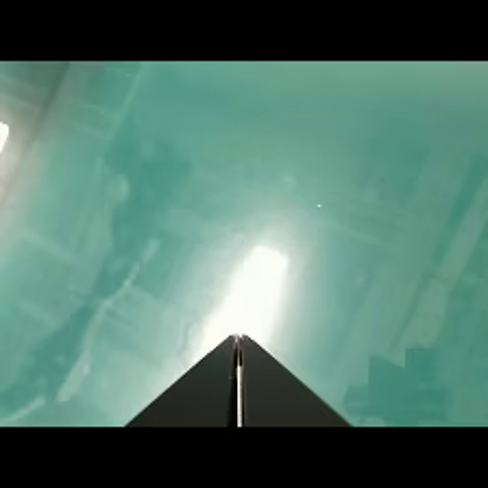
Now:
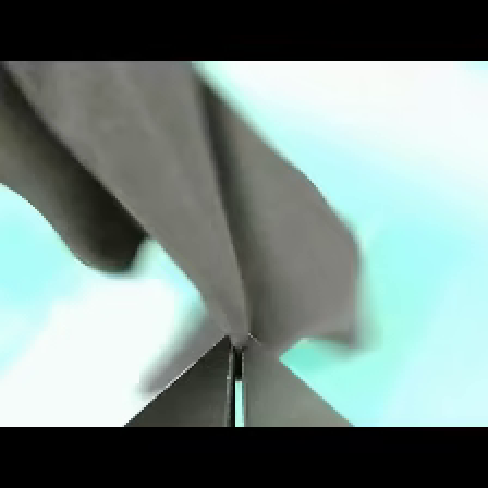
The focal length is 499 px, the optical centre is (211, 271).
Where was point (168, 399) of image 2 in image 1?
on the gripper
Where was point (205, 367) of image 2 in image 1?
on the gripper
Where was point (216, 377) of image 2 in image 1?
on the gripper
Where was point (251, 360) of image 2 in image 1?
on the gripper
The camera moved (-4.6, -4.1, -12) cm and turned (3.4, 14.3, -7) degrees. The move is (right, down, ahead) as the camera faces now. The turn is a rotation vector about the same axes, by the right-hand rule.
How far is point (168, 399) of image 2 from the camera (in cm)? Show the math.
Match in image 1: it moves with the camera, so can't triangulate
Estimated depth ≈ 11.7 cm
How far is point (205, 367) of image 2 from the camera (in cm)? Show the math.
Match in image 1: it moves with the camera, so can't triangulate
Estimated depth ≈ 13.7 cm
